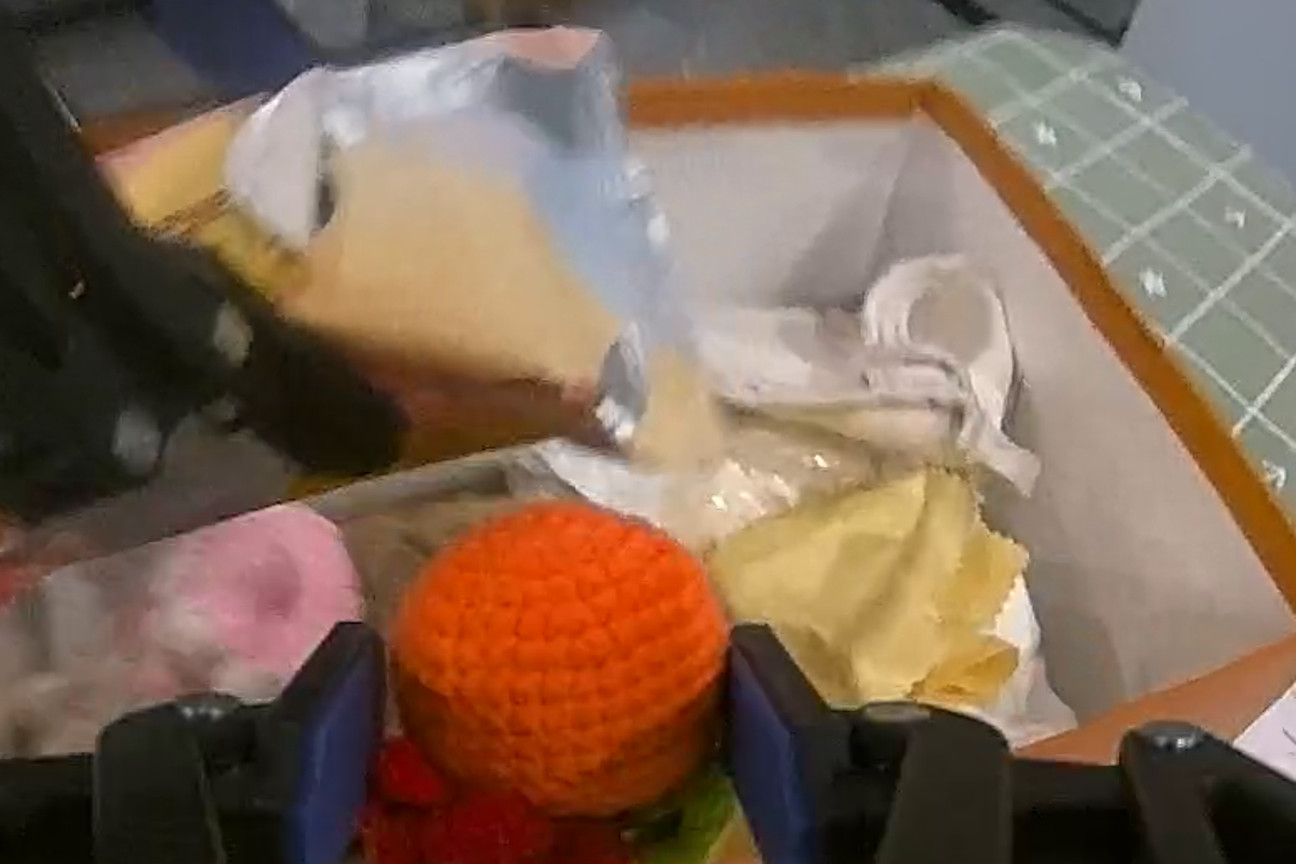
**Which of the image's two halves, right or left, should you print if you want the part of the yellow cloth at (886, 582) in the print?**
right

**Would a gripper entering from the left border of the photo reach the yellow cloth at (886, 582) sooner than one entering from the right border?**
no

